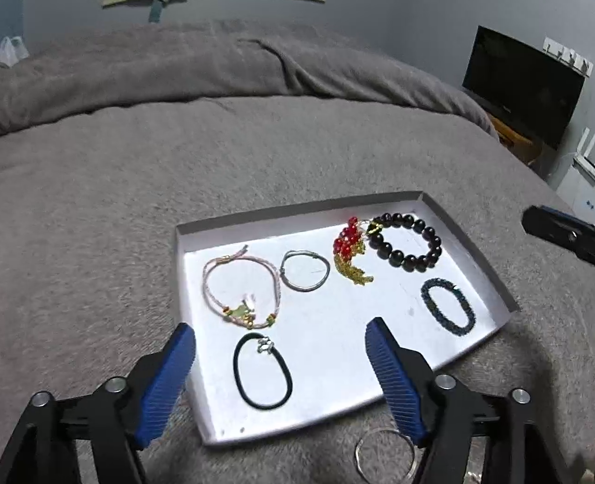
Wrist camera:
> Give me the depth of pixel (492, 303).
about 25 cm
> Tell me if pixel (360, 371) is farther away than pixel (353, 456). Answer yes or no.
yes
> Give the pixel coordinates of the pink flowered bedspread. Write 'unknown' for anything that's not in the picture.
unknown
